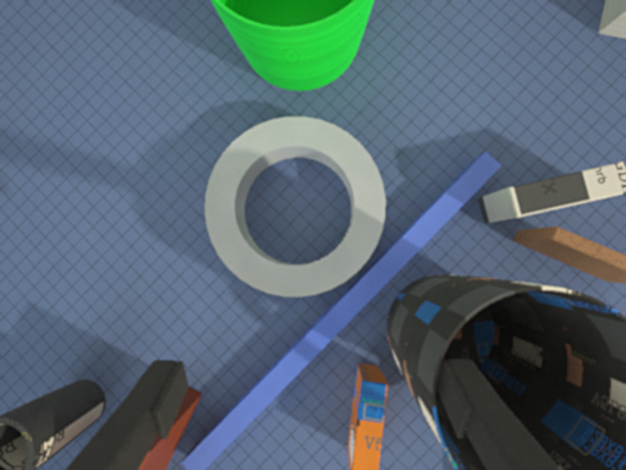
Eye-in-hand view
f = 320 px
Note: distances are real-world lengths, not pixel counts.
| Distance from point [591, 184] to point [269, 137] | 18.9cm |
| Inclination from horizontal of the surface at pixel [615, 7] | 90° |
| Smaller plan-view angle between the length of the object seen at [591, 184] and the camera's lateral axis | 13° |
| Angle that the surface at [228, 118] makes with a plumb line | 90° |
